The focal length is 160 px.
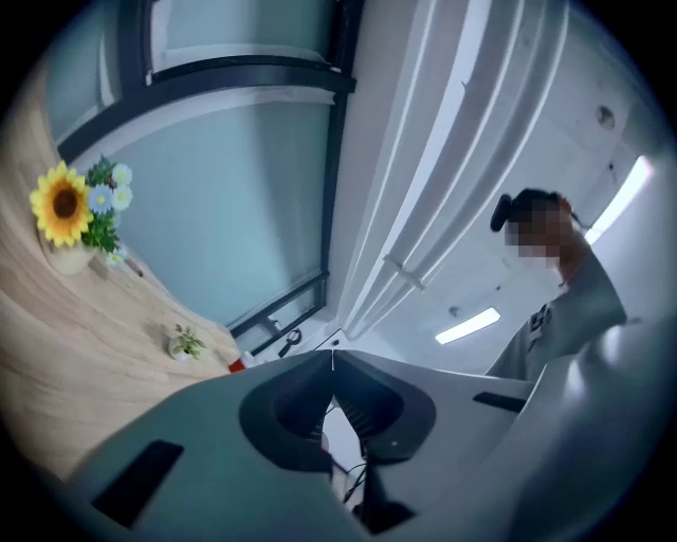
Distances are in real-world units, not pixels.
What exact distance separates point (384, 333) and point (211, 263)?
3390 millimetres

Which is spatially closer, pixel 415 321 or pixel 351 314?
pixel 351 314

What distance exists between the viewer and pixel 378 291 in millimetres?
1682

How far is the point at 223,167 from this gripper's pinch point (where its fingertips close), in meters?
0.863

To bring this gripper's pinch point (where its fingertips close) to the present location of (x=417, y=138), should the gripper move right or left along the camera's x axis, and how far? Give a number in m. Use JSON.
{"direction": "right", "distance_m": 0.428}

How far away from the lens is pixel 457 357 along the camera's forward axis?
254.9 centimetres

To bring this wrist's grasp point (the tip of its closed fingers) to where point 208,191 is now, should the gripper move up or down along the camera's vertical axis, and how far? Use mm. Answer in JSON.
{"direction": "up", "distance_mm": 429}

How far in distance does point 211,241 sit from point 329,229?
2.966 feet

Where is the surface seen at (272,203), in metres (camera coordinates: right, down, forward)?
(-0.378, -0.408, 0.878)

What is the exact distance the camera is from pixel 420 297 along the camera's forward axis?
2673mm

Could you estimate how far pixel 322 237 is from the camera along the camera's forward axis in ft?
4.750

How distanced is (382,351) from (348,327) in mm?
904

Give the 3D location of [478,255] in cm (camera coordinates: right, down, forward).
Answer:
(180.5, -19.9, 159.7)

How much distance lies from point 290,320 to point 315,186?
72.57 inches

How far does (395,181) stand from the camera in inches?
34.88

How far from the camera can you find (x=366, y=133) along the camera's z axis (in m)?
0.646

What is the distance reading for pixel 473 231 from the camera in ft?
5.018

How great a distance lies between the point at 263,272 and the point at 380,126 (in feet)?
4.042

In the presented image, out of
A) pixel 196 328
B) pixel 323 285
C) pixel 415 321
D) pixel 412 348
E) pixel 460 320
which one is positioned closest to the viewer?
pixel 196 328

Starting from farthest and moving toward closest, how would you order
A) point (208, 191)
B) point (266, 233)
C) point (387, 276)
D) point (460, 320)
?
point (460, 320)
point (387, 276)
point (266, 233)
point (208, 191)

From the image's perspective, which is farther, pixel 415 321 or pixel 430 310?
pixel 415 321

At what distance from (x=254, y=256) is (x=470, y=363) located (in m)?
4.024

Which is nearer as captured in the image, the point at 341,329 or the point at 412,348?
the point at 341,329

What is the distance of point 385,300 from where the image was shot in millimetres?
1634

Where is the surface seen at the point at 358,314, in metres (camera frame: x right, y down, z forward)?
(0.355, 0.680, 2.416)

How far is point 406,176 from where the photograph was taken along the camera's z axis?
0.820 m

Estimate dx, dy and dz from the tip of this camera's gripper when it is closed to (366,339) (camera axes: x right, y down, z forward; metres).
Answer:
(0.638, 1.353, 2.999)
